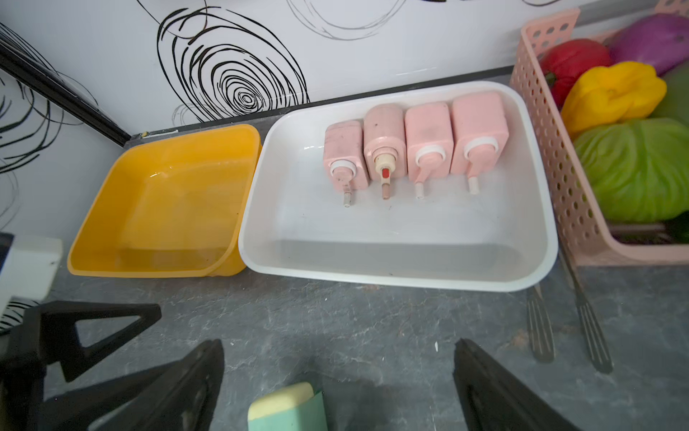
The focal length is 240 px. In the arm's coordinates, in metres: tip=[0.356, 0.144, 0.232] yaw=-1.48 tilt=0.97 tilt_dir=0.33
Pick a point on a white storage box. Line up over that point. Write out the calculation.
White storage box: pixel (391, 242)
Spot straight below the gripper: (399, 348)
Gap right in the picture ≈ 0.001 m
Gap up in the picture ≈ 0.120 m
Picture right, in the arm's axes = (cos(yaw), sin(yaw)) = (cos(-1.48), sin(-1.48)) = (0.091, -0.996)
Picture up, in the arm's axes = (-sin(yaw), cos(yaw)) = (0.996, 0.091)
Move = gap right * picture right + gap up * picture up = 0.001 * (0.091, -0.996) + 0.120 * (0.996, 0.091) = (0.120, 0.010) m
Target = tip + move = (0.356, 0.144) + (0.120, 0.010) = (0.476, 0.154) m
Length of the move = sqrt(0.120^2 + 0.010^2) = 0.120 m
Lined up before moving (within 0.02 m)? 0.120 >= 0.02, so no
